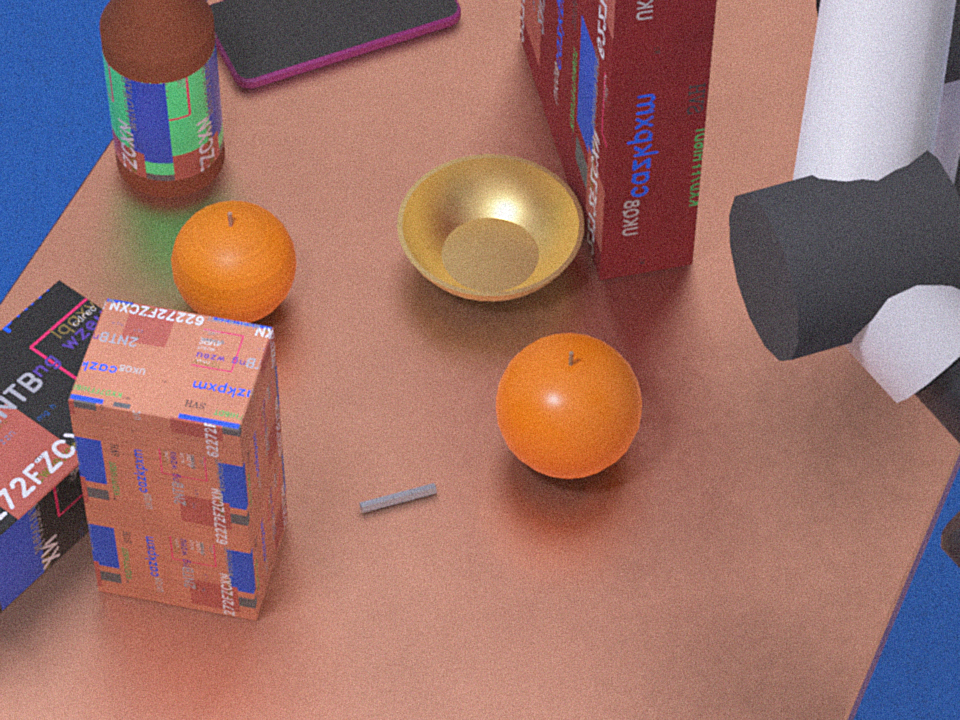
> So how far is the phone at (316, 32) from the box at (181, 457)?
0.45m
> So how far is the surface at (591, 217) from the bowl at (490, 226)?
0.07m
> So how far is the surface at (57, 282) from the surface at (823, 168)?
0.46m
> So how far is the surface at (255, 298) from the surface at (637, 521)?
0.25m
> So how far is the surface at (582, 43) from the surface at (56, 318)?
0.33m
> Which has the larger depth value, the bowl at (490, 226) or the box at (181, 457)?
The bowl
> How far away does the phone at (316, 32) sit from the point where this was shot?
1.95m
